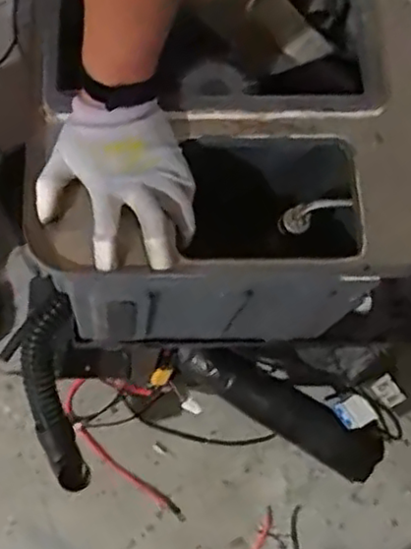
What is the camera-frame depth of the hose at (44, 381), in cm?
91.0
